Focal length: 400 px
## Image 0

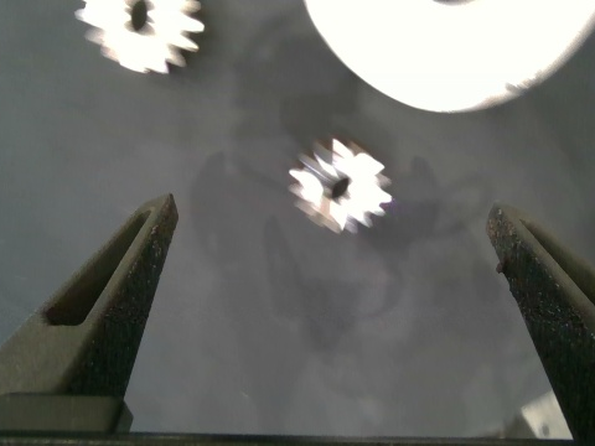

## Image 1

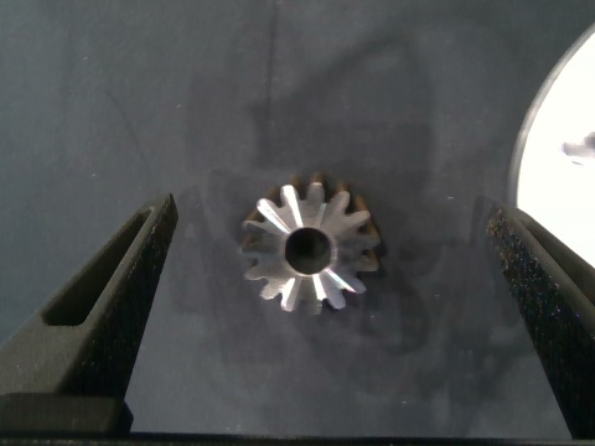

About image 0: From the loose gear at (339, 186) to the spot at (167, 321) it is 0.131 m.
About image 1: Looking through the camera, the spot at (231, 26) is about 0.126 m away.
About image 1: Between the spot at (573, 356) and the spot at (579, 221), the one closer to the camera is the spot at (573, 356).
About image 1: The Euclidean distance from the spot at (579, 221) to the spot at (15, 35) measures 0.194 m.
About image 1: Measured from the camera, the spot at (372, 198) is 0.138 m away.
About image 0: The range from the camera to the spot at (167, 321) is 0.239 m.
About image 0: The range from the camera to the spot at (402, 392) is 0.267 m.
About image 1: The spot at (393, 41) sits 0.124 m from the camera.
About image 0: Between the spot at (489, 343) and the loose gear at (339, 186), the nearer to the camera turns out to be the loose gear at (339, 186).
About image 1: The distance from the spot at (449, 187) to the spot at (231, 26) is 0.088 m.
